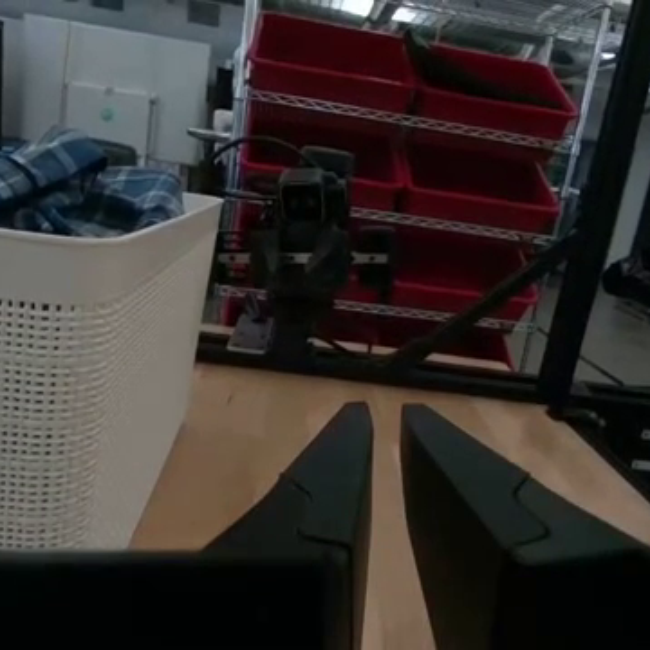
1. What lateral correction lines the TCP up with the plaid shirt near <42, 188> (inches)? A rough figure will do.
Left by 6 inches
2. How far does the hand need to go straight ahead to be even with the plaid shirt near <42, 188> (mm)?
175 millimeters
